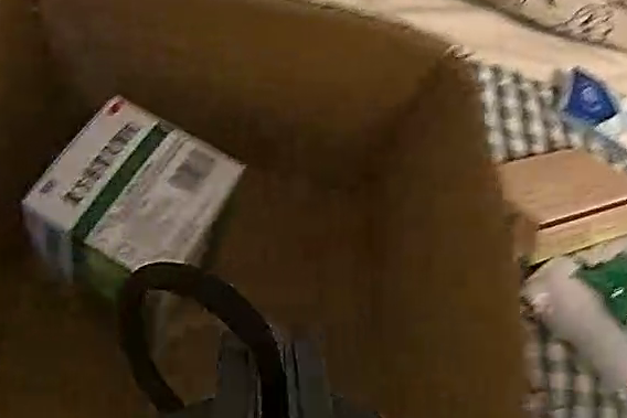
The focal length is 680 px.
If one sentence says the open cardboard box near [27, 306] is not left of centre and another says the open cardboard box near [27, 306] is not right of centre, which sentence is correct, the second or the first?
the second

If every pixel's y were replaced by height minus y, which side would the green-and-white medicine carton near [131, 195] land on, left or right?
left

Is the left half of the image free of the part of the open cardboard box near [27, 306]?
no

